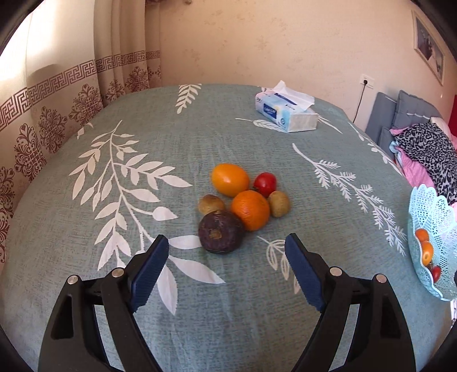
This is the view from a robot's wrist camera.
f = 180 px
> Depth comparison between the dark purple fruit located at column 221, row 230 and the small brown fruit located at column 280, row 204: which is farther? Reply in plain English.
Between the small brown fruit located at column 280, row 204 and the dark purple fruit located at column 221, row 230, the one that lies farther from the camera is the small brown fruit.
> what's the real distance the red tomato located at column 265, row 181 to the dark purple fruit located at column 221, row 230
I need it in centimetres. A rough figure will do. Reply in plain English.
The Euclidean distance from the red tomato located at column 265, row 181 to the dark purple fruit located at column 221, row 230 measures 8 centimetres.
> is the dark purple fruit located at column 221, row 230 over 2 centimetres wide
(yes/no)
Yes.
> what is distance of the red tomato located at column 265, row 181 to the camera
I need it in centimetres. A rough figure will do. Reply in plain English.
Seen from the camera, the red tomato located at column 265, row 181 lies at a depth of 20 centimetres.
